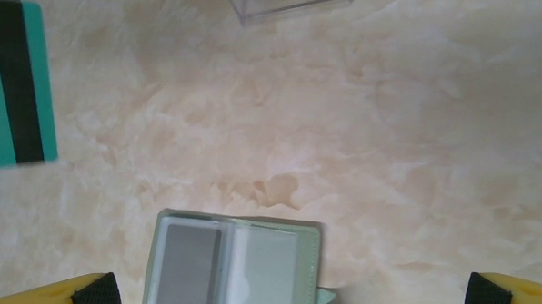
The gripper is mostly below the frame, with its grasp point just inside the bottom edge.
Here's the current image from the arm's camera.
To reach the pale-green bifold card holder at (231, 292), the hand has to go left.
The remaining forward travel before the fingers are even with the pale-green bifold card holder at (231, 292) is 130 mm.
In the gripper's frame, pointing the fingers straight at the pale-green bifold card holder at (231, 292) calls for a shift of 45 mm to the left and 139 mm down.
